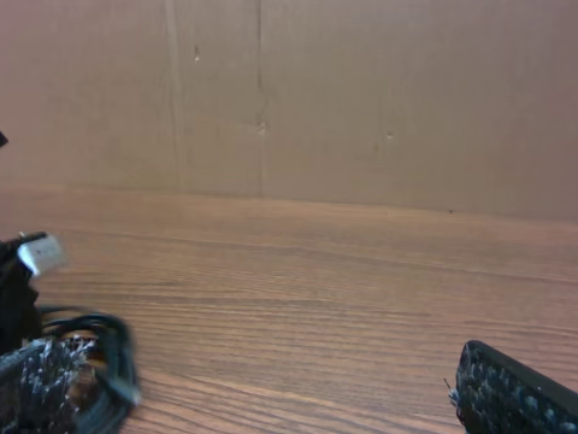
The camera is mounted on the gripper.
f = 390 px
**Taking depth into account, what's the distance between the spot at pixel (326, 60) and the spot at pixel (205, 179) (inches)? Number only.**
10.7

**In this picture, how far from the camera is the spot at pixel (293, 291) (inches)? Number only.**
16.6

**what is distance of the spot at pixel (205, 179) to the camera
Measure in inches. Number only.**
26.0

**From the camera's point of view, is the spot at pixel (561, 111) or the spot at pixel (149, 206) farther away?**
spot at pixel (149, 206)

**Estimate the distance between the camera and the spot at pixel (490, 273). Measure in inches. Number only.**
18.0

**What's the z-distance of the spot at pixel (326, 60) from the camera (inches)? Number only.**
21.8

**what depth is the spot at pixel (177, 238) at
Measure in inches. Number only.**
20.8

